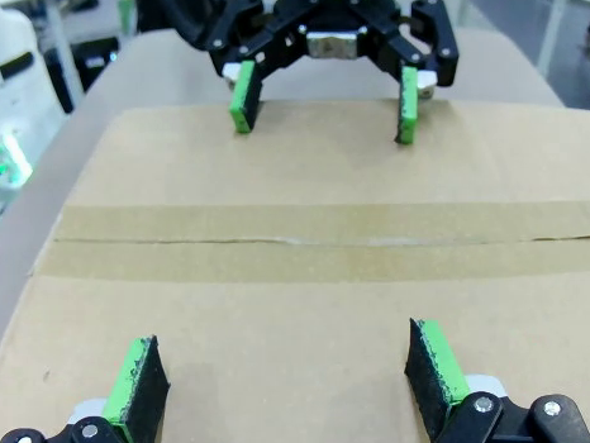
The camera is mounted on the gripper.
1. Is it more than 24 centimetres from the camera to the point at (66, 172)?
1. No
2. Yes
2
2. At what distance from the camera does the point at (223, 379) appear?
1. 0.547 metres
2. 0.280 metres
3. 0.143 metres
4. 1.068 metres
3
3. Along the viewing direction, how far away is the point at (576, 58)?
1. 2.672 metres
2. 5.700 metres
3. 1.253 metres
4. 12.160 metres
1
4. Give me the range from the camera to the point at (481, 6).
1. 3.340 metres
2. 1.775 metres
1
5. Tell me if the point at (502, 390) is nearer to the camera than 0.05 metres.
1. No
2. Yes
1
